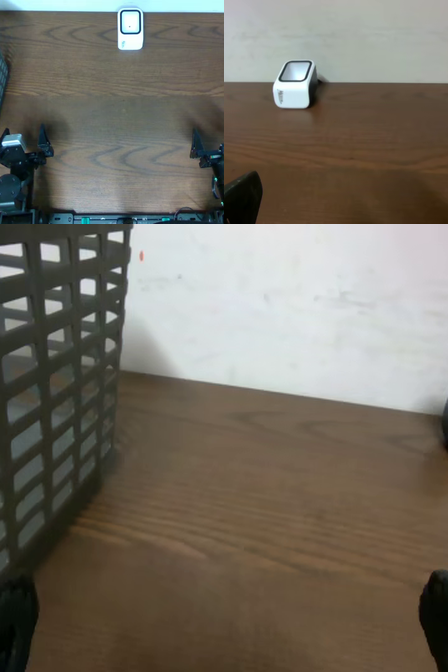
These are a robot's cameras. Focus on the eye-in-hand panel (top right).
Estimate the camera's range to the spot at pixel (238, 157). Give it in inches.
14.8 in
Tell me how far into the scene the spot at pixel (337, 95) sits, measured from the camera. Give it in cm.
55.6 cm
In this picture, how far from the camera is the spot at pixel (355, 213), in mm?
258 mm
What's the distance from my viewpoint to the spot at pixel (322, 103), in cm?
52.4 cm
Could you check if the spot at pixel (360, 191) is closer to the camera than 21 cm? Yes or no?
No
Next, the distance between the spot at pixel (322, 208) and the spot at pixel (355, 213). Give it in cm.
4.5 cm
